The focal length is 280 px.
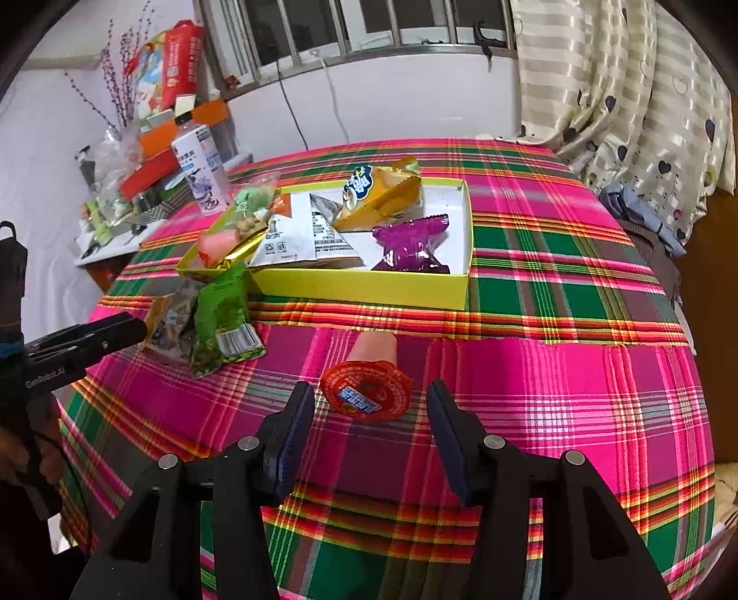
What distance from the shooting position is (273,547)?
0.355 feet

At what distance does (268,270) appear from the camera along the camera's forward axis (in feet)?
0.672

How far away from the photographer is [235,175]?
0.557 metres

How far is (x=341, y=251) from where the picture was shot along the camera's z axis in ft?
0.725

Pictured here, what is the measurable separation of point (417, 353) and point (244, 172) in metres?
0.604

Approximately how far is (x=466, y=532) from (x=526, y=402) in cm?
8.0

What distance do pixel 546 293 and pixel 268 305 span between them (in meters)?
0.226

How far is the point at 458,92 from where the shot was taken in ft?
1.707

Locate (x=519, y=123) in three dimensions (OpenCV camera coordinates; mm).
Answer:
(387, -489, 532)

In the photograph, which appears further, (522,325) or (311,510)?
(522,325)

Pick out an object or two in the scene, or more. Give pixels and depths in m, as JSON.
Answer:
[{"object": "purple candy", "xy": [411, 245], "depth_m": 0.194}, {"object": "yellow packet", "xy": [383, 199], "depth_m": 0.217}]

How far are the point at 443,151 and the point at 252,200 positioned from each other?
0.337 meters

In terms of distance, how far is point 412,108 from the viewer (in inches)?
23.06

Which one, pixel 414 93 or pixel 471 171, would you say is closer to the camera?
pixel 471 171

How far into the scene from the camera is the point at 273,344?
200 millimetres

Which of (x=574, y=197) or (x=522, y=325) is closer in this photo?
(x=522, y=325)

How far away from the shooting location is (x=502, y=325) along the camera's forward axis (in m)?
0.178

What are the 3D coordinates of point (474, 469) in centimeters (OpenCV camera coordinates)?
(3.0, 4.3, 6.7)
